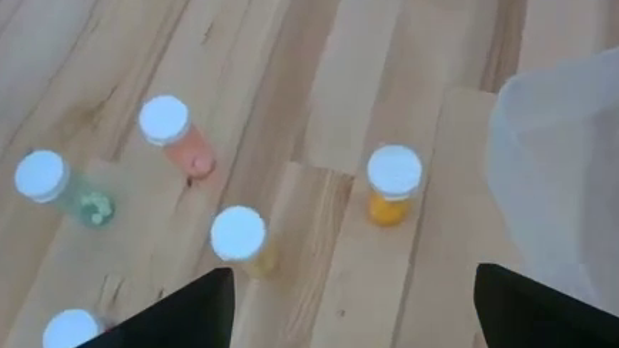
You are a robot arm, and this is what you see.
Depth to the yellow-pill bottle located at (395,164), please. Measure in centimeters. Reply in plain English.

From where the picture was taken, the yellow-pill bottle located at (395,164) is about 22.5 cm away.

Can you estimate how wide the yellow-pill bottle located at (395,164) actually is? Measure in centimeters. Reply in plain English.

The true width of the yellow-pill bottle located at (395,164) is 2.2 cm.

